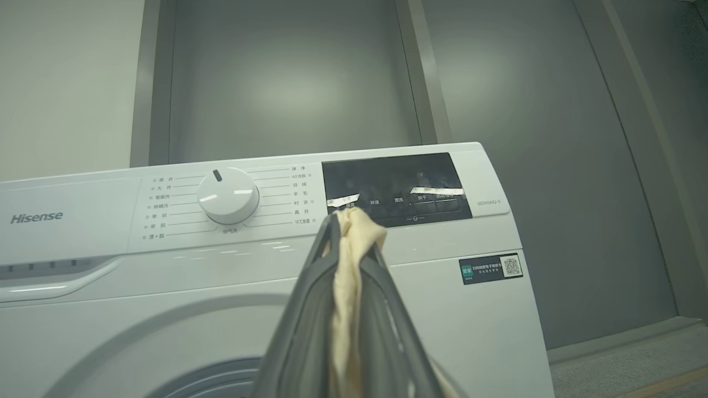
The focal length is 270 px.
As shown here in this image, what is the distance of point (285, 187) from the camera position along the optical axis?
249 millimetres

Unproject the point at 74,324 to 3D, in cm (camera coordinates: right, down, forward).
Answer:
(-22.2, 10.5, 20.1)

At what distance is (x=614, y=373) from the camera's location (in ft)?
3.106

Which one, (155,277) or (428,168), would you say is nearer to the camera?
(155,277)

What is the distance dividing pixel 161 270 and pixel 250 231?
77mm

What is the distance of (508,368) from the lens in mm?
247

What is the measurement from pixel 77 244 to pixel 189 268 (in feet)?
0.330

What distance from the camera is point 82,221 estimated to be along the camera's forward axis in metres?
0.223

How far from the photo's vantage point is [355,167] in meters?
0.263

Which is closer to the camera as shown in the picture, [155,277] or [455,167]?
[155,277]

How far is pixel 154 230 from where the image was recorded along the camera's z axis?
0.747ft

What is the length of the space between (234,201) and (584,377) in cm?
139.6

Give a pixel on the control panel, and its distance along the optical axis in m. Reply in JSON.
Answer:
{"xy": [386, 188], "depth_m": 0.260}

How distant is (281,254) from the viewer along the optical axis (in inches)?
9.26

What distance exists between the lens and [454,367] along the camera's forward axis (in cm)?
24.1

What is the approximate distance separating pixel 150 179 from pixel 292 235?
0.445ft

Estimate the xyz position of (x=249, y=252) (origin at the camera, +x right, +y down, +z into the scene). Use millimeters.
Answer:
(-89, 52, 232)

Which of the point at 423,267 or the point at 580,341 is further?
the point at 580,341
